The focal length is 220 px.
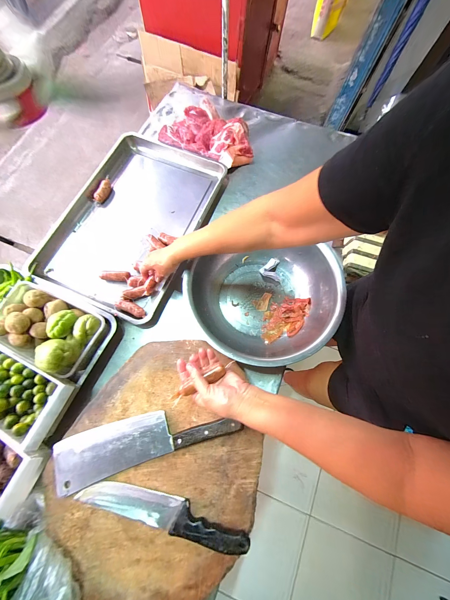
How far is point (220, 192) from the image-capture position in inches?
28.41

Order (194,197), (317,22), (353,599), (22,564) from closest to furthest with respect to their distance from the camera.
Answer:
(22,564) < (194,197) < (353,599) < (317,22)

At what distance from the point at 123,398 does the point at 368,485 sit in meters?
0.439

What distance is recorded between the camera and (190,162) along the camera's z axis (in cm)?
73.5

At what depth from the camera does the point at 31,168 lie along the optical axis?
1649mm

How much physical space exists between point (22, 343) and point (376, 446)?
0.717 meters

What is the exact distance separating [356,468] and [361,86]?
172.8cm

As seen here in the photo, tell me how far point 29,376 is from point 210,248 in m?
0.484

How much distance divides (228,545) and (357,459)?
28.1 centimetres

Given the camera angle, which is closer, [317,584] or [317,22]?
[317,584]

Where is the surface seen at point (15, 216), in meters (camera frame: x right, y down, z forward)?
(-1.500, -0.597, 1.556)

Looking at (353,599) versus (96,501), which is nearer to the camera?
(96,501)

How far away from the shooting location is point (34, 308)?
540 mm

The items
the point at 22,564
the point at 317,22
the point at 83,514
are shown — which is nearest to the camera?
the point at 22,564

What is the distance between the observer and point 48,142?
5.283 ft

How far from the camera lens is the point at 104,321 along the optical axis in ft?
1.764

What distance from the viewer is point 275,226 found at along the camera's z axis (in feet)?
1.182

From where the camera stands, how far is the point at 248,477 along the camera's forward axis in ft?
1.365

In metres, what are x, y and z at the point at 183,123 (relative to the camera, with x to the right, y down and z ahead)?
(-0.141, -0.599, 0.737)

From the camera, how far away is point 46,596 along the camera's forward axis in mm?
328

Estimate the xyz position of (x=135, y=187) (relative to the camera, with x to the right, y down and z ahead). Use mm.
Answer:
(-301, -377, 727)

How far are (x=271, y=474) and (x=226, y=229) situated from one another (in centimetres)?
121.4

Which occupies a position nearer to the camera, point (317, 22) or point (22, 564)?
point (22, 564)
